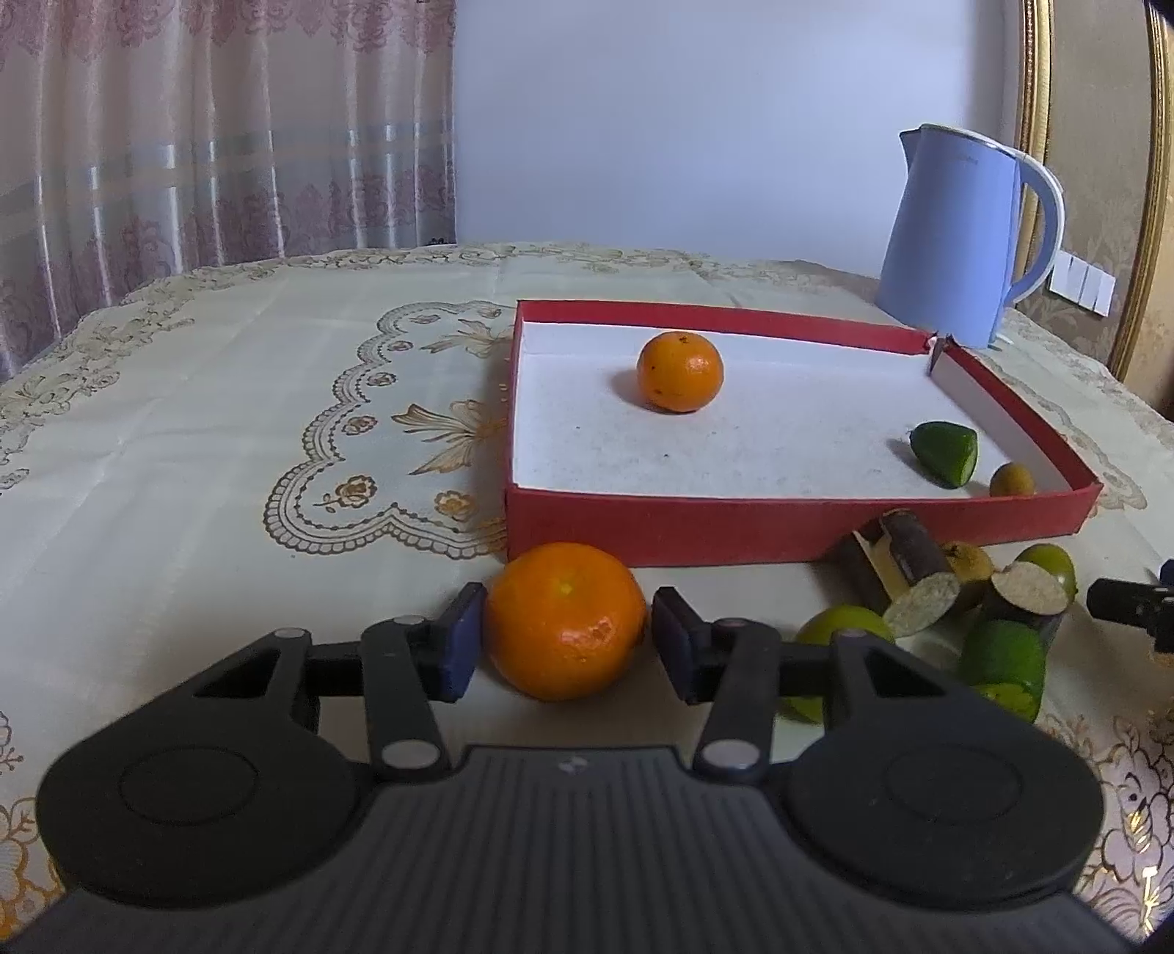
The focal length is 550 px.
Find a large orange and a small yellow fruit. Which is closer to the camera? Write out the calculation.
Large orange: at (564, 610), depth ~ 12.9 cm
Small yellow fruit: at (1012, 478), depth ~ 21.6 cm
Compare the depths: 12.9 < 21.6
Answer: large orange
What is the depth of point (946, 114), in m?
0.727
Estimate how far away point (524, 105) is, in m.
1.035
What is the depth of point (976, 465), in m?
0.259
